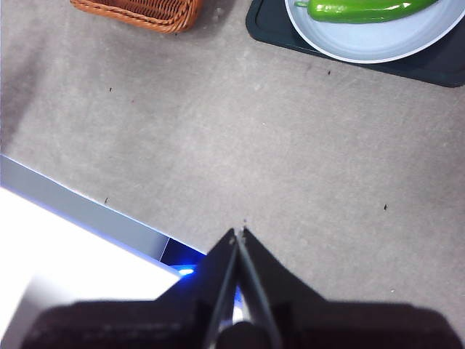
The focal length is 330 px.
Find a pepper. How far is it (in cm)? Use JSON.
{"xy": [336, 11], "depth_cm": 36.4}
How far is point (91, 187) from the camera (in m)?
0.454
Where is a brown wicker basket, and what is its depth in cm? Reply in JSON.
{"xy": [178, 17], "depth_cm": 38.2}
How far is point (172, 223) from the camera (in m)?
0.413
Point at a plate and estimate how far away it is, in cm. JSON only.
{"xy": [370, 43], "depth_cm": 37.1}
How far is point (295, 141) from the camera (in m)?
0.385
